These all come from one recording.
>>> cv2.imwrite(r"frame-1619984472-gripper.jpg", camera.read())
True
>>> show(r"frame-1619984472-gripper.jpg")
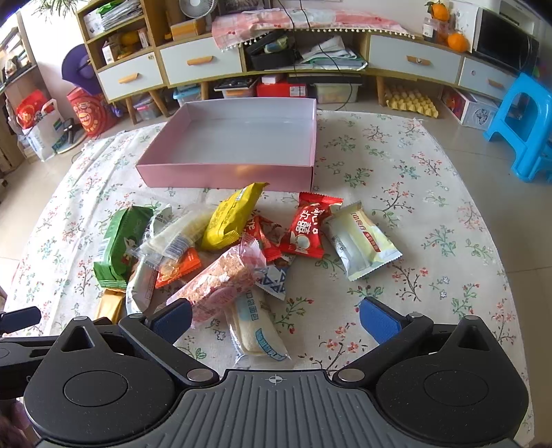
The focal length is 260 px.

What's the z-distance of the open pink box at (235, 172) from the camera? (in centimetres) 31.3cm.
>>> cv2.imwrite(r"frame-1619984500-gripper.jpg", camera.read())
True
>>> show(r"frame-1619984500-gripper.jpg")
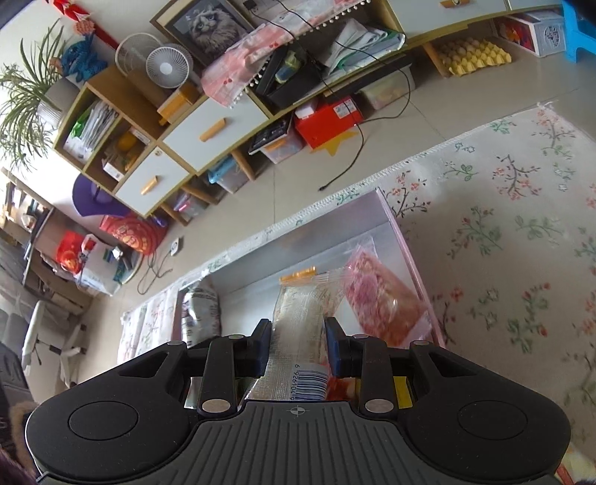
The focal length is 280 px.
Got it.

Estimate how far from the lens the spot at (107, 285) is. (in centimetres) 149.6cm.
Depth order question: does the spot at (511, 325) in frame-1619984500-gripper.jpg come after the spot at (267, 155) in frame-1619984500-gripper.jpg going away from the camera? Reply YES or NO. NO.
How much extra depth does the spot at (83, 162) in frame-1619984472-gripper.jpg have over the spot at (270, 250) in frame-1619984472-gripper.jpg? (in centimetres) 18.9cm.
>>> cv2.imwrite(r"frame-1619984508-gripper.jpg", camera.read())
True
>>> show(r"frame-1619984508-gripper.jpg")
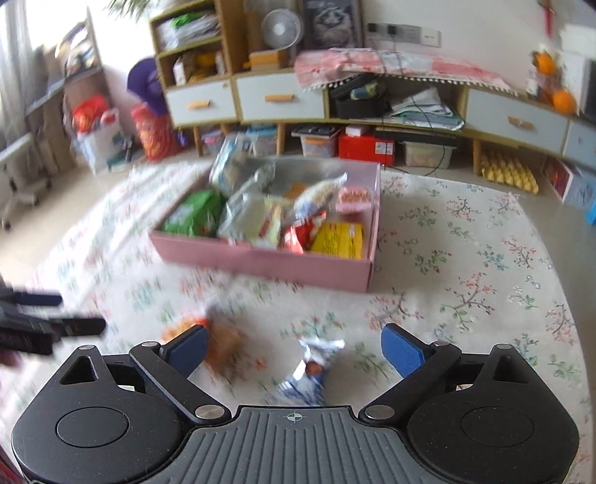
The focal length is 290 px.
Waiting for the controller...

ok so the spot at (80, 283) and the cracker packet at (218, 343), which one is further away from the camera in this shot The spot at (80, 283).
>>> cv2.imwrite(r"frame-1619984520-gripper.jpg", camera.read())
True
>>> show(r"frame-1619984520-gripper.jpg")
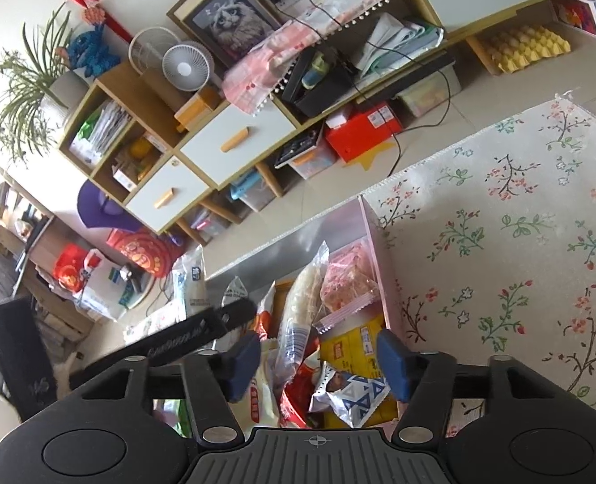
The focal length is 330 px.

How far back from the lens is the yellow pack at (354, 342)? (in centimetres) 22.2cm.
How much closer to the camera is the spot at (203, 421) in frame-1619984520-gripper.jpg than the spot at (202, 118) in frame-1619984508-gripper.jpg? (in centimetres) 115.0cm.
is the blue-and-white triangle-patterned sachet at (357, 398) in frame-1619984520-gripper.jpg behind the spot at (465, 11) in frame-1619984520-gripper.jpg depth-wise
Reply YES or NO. NO.
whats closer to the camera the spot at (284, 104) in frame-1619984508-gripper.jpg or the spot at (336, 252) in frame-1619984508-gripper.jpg The spot at (336, 252) in frame-1619984508-gripper.jpg.
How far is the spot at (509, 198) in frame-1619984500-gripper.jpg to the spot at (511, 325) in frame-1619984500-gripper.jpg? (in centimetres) 11.0cm.
